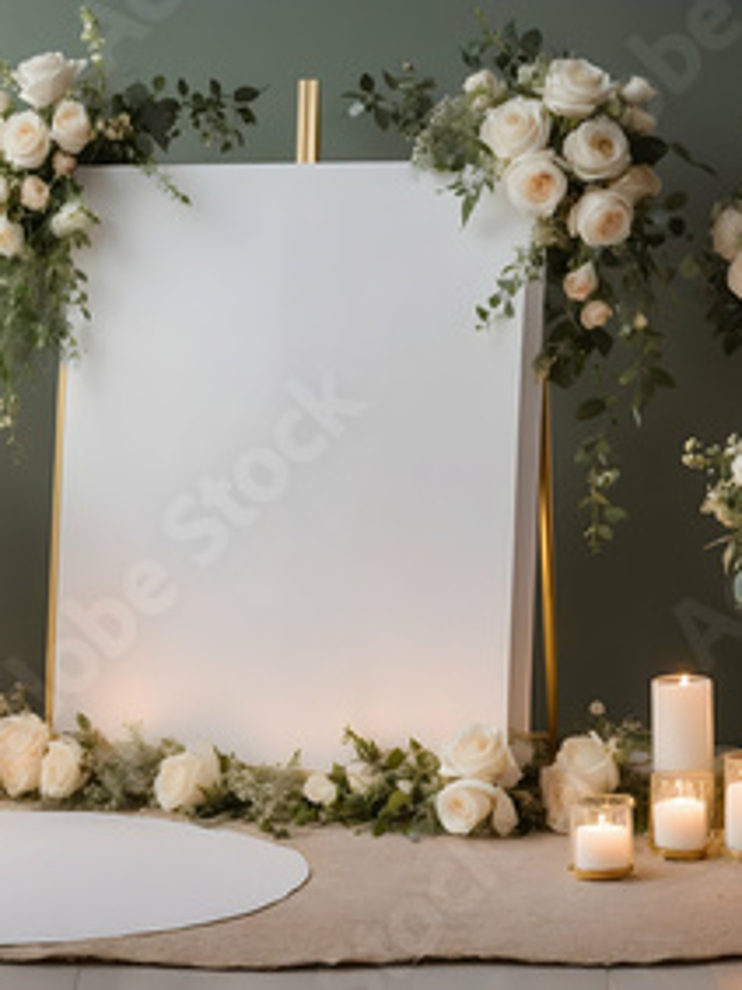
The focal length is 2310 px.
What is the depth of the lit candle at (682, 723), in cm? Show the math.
Opposite edges: (682, 673), (682, 771)
Physical size ≈ 18.0 cm
Apparent size = 771 − 673 = 98 px
Depth = focal length × physical size / apparent size = 2310 × 18.0 / 98 = 424.3 cm
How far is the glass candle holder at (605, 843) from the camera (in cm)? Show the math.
Opposite edges: (602, 794), (602, 881)
Physical size ≈ 14.7 cm
Apparent size = 881 − 794 = 87 px
Depth = focal length × physical size / apparent size = 2310 × 14.7 / 87 = 390.3 cm
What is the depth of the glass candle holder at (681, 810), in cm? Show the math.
Opposite edges: (681, 770), (681, 860)
Physical size ≈ 15.7 cm
Apparent size = 860 − 770 = 90 px
Depth = focal length × physical size / apparent size = 2310 × 15.7 / 90 = 403.0 cm
